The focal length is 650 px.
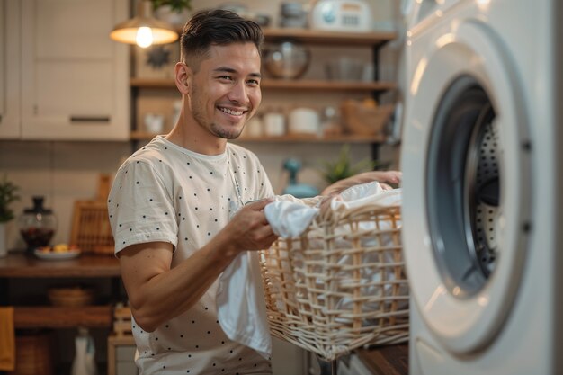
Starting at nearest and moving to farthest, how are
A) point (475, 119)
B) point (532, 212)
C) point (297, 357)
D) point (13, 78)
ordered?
point (532, 212), point (475, 119), point (297, 357), point (13, 78)

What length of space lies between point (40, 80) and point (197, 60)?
1.99 m

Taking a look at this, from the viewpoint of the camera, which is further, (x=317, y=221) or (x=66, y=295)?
(x=66, y=295)

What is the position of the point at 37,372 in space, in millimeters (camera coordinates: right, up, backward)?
(-1111, -843, -2951)

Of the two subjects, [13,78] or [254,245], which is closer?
[254,245]

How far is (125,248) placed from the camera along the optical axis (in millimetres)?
1317

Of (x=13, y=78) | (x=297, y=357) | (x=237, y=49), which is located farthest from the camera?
(x=13, y=78)

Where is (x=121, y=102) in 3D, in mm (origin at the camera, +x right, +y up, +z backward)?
(-778, 416, -3162)

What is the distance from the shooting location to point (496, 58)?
677 millimetres

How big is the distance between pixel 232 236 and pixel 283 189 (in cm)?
239

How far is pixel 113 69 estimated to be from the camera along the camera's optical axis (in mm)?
3174

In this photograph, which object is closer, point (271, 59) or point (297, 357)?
point (297, 357)

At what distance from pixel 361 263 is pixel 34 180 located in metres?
2.88

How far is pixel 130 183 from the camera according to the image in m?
1.34

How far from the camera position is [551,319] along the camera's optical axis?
0.60 m

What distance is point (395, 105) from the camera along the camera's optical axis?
3357 millimetres

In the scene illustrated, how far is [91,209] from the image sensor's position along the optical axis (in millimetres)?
3336

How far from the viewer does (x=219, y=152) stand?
154cm

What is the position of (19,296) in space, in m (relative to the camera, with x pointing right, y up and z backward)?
(-1.36, -0.57, -3.37)

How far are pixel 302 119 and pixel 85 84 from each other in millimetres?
1079

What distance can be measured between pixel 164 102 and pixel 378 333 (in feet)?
8.74

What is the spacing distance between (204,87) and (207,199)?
9.7 inches

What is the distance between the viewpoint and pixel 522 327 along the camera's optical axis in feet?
2.12
